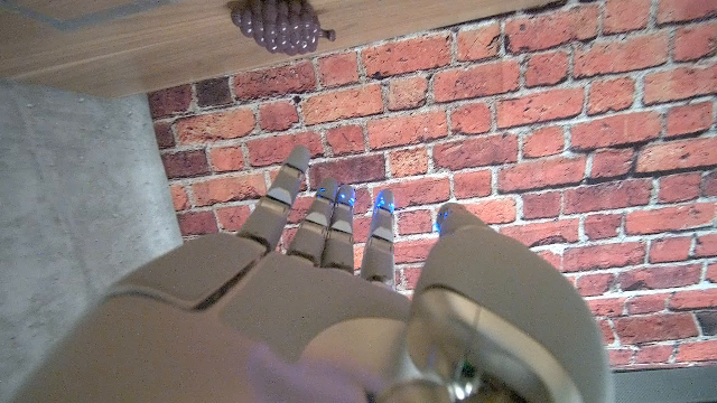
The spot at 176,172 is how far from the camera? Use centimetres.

61.7

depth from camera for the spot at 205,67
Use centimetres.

50.8

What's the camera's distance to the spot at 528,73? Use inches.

20.7

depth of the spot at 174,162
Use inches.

24.1

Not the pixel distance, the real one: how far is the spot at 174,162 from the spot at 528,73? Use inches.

32.8

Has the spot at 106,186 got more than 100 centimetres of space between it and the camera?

nope

